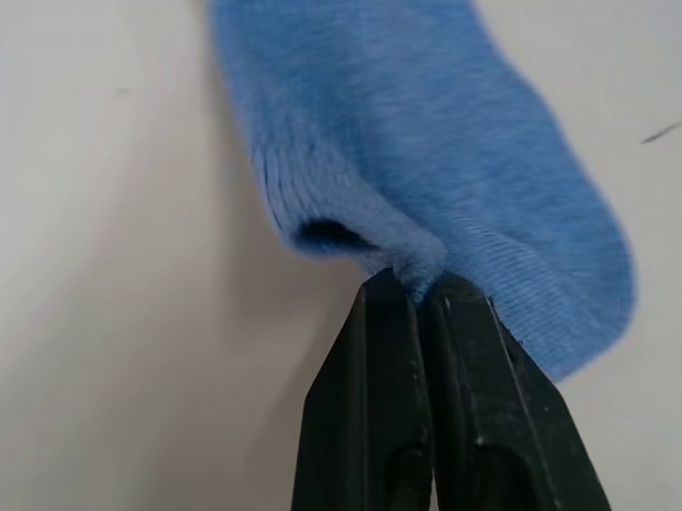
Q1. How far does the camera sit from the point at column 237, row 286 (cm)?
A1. 9.7 cm

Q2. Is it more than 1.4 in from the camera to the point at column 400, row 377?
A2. Yes

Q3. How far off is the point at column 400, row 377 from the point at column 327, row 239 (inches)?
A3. 1.5 in

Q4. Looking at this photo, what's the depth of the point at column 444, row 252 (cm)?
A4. 9.8 cm

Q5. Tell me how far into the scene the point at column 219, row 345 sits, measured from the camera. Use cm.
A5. 9.5 cm

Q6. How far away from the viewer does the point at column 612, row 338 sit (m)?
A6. 0.104 m

